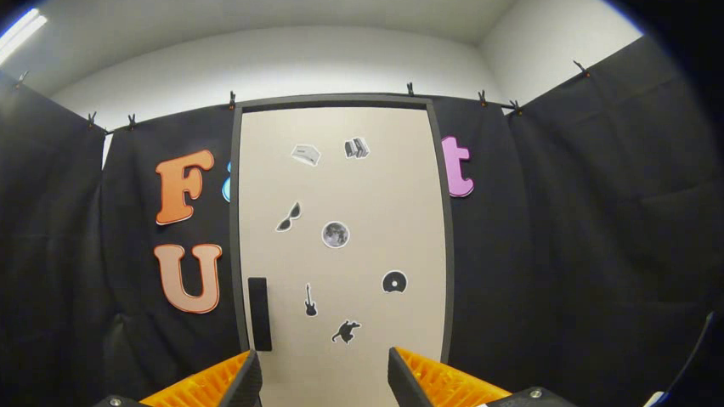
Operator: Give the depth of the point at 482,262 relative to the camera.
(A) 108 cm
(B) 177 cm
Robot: (A) 108 cm
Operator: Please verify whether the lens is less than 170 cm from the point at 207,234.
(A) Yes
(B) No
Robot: (A) Yes
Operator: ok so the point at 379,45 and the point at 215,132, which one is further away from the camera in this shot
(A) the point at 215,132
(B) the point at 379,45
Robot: (B) the point at 379,45
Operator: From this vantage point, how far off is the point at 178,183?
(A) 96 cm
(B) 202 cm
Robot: (A) 96 cm
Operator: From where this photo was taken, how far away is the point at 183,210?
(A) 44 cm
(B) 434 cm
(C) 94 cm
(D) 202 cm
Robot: (C) 94 cm
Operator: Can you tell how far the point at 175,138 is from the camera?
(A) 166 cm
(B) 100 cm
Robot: (B) 100 cm
